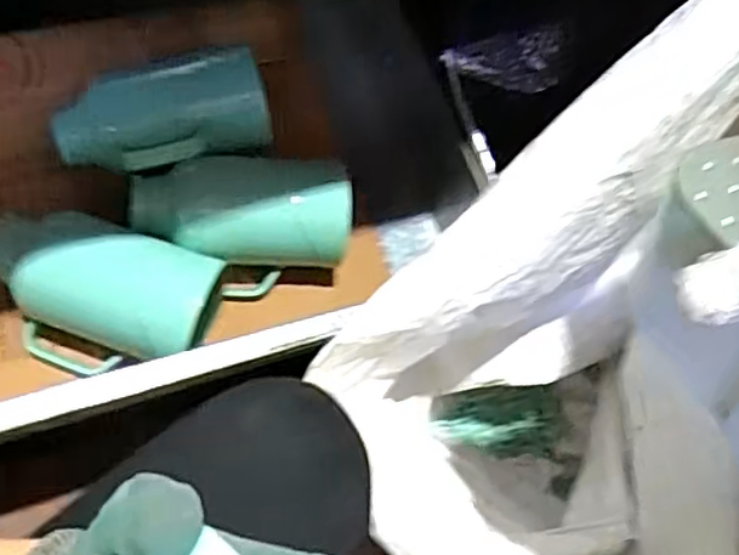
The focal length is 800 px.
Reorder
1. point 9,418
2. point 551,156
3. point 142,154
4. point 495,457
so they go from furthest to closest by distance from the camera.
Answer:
point 495,457 → point 142,154 → point 551,156 → point 9,418

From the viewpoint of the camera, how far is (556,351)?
41.42 inches

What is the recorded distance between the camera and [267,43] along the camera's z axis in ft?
3.535

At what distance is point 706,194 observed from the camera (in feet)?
1.649

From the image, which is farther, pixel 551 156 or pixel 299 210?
pixel 299 210

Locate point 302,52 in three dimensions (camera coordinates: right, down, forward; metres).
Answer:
(-0.091, -0.306, 1.094)

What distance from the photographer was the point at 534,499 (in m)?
1.085

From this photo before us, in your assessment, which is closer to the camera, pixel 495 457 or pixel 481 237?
pixel 481 237

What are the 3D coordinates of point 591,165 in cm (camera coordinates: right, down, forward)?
(22.2, -11.2, 79.7)

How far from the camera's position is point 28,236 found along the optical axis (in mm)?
883

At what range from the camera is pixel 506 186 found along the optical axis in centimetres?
80.4

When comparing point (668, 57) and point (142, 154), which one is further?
point (142, 154)

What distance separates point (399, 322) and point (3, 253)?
451mm

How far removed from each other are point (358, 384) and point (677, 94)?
0.448 metres

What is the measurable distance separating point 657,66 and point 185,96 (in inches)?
21.35

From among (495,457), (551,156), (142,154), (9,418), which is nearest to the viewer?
(9,418)

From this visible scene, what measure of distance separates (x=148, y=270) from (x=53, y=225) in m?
0.127

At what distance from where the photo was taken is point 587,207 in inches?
31.49

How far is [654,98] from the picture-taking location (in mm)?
795

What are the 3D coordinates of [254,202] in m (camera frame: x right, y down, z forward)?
(-0.132, -0.086, 0.918)

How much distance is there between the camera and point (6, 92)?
998mm

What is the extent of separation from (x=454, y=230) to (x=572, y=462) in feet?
1.792

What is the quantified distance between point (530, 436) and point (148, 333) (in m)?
0.624
